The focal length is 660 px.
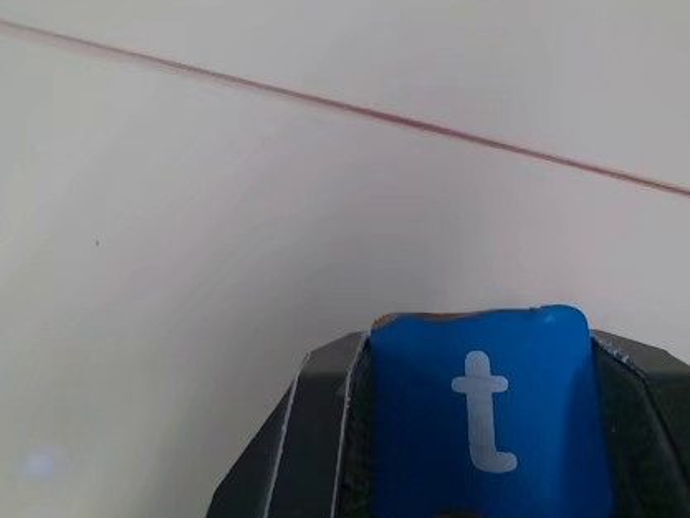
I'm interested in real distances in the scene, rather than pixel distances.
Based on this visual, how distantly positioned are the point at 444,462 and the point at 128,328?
63 millimetres

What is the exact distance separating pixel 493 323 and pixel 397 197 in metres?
0.042

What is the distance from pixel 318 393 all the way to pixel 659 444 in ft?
0.126

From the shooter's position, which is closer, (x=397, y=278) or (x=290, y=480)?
(x=290, y=480)

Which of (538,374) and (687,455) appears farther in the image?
(538,374)

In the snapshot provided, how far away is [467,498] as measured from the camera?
8.3 cm

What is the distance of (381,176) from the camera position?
0.134 meters

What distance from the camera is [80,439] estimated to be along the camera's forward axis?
0.342ft

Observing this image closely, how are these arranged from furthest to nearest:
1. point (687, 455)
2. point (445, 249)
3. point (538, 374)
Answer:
1. point (445, 249)
2. point (538, 374)
3. point (687, 455)

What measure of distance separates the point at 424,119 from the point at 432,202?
0.079 feet

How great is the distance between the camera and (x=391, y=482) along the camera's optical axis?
87 millimetres

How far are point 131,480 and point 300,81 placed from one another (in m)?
0.094

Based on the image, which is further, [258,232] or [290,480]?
[258,232]

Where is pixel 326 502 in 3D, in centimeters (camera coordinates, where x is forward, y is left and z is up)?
(6.2, 0.2, -2.4)

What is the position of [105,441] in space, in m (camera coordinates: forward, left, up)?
(0.103, 0.038, -0.029)

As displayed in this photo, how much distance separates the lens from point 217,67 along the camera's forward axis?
0.514 ft

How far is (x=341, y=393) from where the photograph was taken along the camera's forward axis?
78mm

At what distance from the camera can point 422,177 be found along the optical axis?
0.436 feet

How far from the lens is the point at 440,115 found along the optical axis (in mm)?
143

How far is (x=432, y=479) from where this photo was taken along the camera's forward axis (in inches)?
3.37

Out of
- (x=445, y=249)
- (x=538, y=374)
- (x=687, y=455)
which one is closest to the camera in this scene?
(x=687, y=455)

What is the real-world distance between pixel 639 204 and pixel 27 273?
0.389 feet

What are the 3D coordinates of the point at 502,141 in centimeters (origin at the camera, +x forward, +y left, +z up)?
(13.7, -3.3, 2.4)
